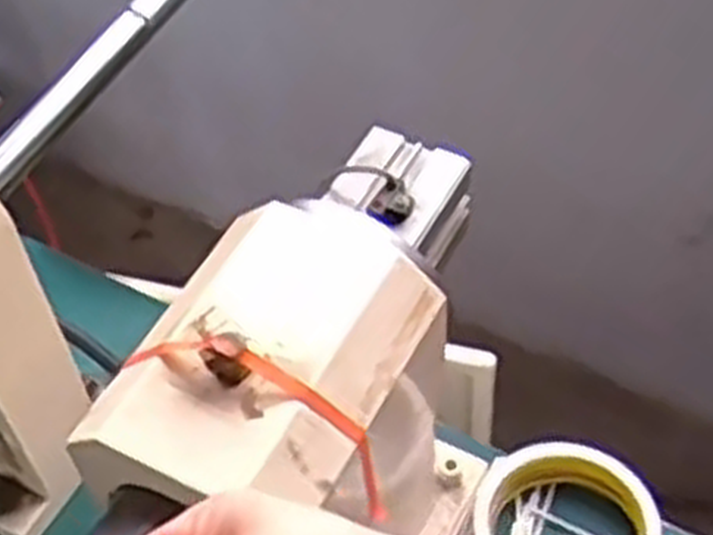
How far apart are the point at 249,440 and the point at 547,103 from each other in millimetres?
1046

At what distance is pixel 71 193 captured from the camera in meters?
1.680

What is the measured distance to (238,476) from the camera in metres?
0.416

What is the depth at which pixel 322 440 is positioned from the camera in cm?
43.4

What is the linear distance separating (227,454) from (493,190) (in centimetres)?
116.5

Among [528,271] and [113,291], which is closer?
[113,291]

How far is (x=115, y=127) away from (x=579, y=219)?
28.01 inches

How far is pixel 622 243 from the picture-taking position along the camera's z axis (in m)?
1.483

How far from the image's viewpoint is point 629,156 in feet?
4.520

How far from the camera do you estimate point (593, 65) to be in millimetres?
1314

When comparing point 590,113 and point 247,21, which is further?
point 247,21

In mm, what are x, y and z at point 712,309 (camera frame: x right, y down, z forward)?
(445, 52, 1475)

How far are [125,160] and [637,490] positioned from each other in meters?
1.327

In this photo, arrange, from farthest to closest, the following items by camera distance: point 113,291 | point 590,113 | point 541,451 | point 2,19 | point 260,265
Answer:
point 2,19, point 590,113, point 113,291, point 541,451, point 260,265

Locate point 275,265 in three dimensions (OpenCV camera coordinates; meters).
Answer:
(-0.033, -0.001, 0.474)

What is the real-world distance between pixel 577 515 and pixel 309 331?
0.250m

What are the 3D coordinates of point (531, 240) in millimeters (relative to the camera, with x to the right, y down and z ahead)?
(234, -36, 1568)

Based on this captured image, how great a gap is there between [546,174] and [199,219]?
0.568 metres

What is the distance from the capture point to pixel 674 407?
1621 mm

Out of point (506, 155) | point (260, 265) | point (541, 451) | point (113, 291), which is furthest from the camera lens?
point (506, 155)

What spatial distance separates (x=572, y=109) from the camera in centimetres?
137.5

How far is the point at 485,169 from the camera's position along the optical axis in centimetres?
153.7
